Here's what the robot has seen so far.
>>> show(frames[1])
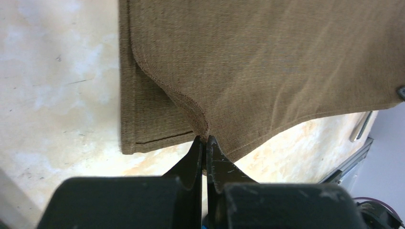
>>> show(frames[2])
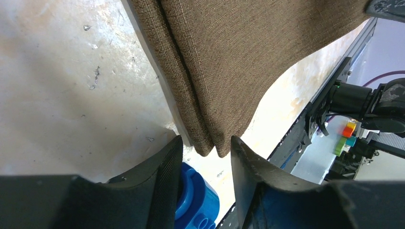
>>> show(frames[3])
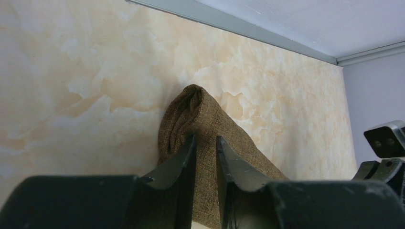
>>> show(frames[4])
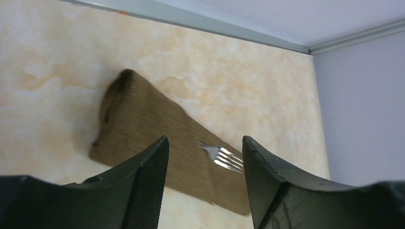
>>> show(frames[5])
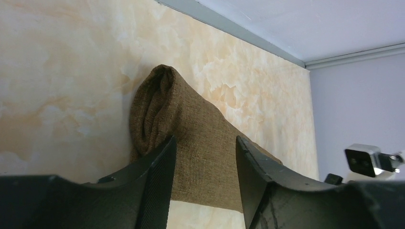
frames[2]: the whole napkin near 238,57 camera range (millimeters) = 161
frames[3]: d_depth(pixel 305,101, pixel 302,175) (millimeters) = 50
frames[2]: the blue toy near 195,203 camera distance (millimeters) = 144
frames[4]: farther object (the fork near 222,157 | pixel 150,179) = fork near 222,157
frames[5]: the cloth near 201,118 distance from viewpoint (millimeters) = 171
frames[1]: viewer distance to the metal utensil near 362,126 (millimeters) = 506
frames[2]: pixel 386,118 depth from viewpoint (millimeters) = 322
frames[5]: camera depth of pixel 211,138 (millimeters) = 181
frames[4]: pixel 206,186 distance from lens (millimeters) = 238
